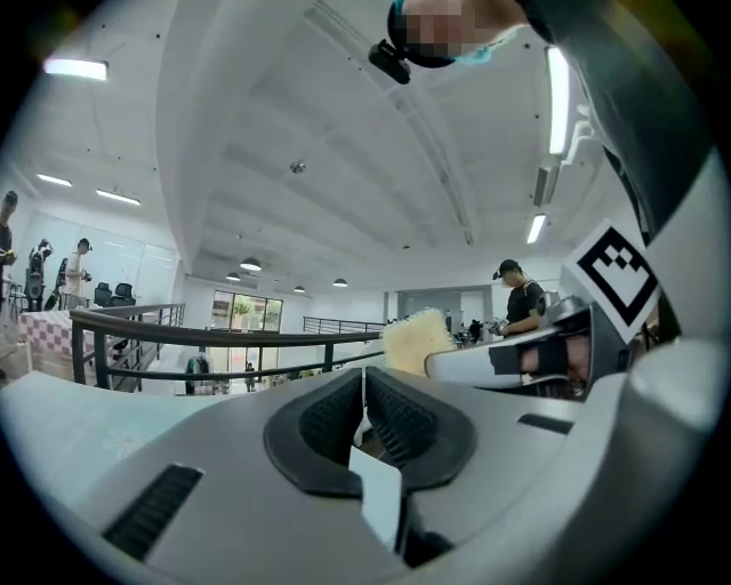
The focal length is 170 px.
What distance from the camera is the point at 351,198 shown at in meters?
3.584

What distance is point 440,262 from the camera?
5.384 meters

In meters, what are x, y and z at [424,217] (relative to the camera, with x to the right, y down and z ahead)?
(1.584, -1.762, 4.174)

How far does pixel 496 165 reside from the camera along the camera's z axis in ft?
6.941

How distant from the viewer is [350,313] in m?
6.586

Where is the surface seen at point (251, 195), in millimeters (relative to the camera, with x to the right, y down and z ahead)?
(-2557, -2029, 3233)

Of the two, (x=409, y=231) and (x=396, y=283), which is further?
(x=396, y=283)

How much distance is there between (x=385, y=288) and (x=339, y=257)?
2.126 metres

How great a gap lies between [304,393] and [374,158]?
3.314 metres

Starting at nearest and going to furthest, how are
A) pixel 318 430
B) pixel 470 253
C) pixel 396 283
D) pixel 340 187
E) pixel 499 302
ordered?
pixel 318 430
pixel 340 187
pixel 499 302
pixel 470 253
pixel 396 283

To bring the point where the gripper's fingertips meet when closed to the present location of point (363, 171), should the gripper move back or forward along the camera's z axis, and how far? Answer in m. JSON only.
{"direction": "forward", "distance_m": 2.702}

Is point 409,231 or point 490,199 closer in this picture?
point 490,199

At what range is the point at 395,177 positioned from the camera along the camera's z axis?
2.949 metres

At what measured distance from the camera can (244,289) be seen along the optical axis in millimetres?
5913

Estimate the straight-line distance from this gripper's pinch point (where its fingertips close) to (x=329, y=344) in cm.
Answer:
129.9

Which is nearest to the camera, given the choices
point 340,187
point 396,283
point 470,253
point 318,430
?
point 318,430

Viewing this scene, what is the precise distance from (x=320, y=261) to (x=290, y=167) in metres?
4.950

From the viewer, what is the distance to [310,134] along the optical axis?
2.034 m

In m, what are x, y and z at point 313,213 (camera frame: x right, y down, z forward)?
(-1.273, -1.813, 4.039)

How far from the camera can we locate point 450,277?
16.995 ft

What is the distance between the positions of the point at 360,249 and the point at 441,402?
6114mm

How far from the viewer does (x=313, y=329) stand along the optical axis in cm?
638.3

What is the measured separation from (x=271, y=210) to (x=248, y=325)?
4333 millimetres

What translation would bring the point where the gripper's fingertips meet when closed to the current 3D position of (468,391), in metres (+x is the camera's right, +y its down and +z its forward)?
(0.042, -0.002, -0.044)

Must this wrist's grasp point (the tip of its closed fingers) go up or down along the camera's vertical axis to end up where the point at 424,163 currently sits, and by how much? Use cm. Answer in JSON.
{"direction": "up", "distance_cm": 214.3}

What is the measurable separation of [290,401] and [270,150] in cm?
357.6

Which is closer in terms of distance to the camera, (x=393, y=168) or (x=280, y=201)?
(x=393, y=168)
